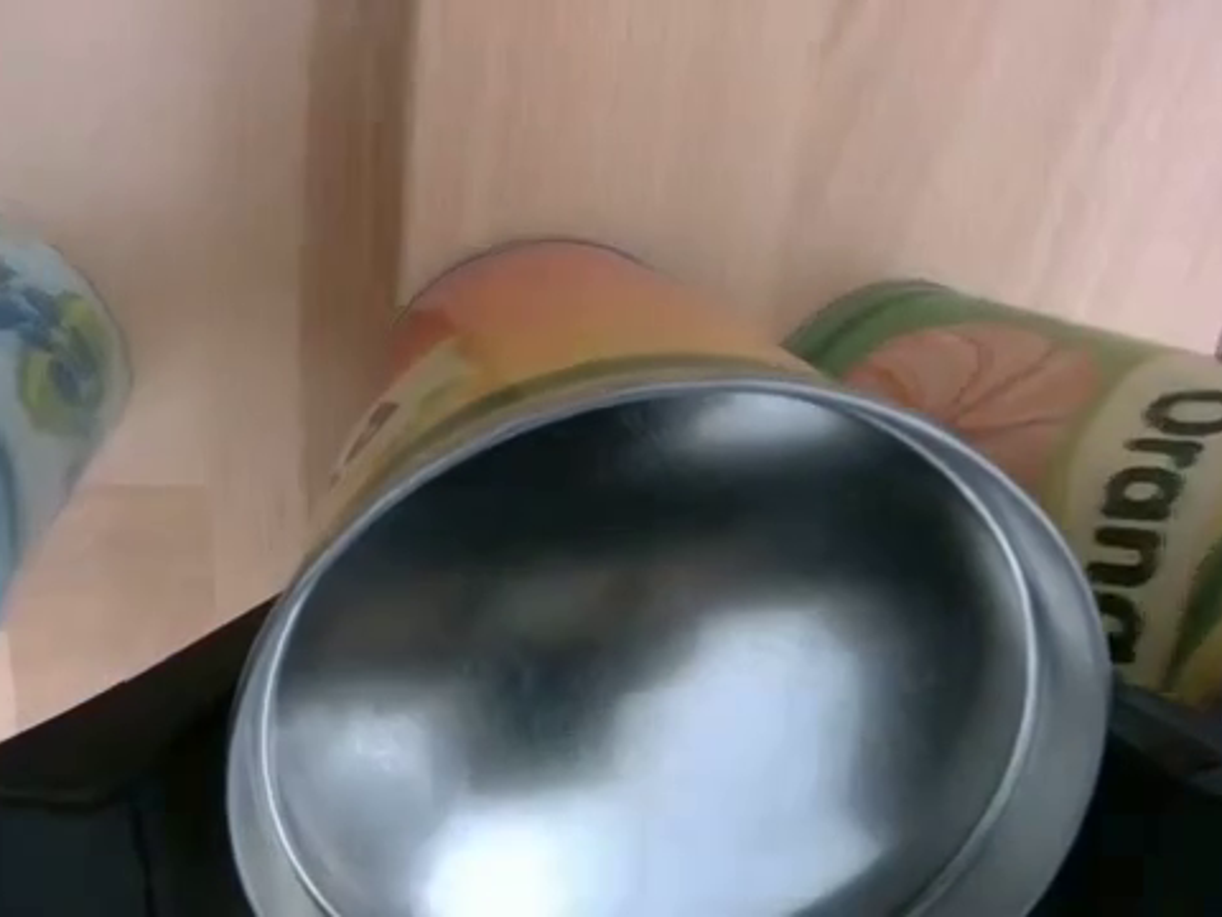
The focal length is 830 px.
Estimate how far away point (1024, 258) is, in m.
0.174
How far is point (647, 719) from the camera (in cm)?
7.8
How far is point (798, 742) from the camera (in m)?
0.079
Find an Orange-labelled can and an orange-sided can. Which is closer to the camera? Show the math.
Orange-labelled can: at (1144, 472), depth: about 10.4 cm
Orange-sided can: at (665, 666), depth: about 7.7 cm
Compare the depths: 7.7 < 10.4
Closer: orange-sided can
